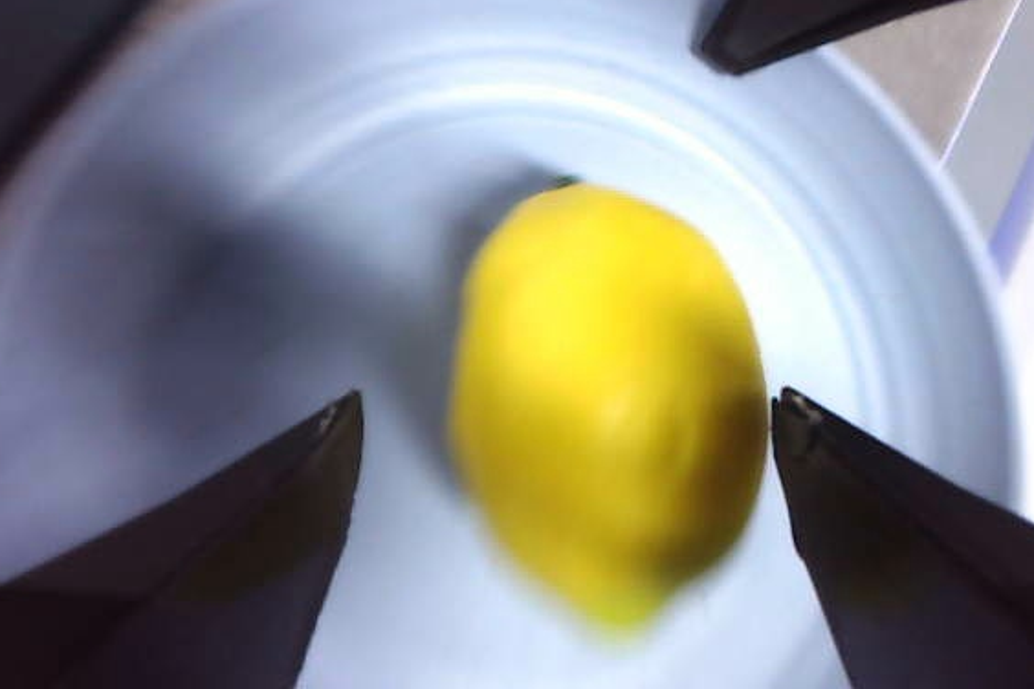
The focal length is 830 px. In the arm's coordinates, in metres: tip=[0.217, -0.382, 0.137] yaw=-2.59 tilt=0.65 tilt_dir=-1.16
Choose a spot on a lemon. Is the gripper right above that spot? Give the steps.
Lemon: pixel (613, 418)
Going straight down, the gripper lands at: (568, 419)
Offset right in the image ≈ 0.007 m
Offset up in the image ≈ 0.000 m
Image right, in the arm's axes = (cos(yaw), sin(yaw)) = (cos(-2.59), sin(-2.59)) = (-0.852, -0.524)
Image up, in the arm's axes = (-sin(yaw), cos(yaw)) = (0.524, -0.852)
Move = offset right × image right + offset up × image up = 0.007 × (-0.852, -0.524) + 0.000 × (0.524, -0.852) = (-0.006, -0.004) m
Target = tip + move = (0.217, -0.382) + (-0.006, -0.004) = (0.211, -0.386) m
Length of the move = √((-0.006)² + (-0.004)²) = 0.007 m
Lined up (within 0.02 m)? 0.007 < 0.02, so yes
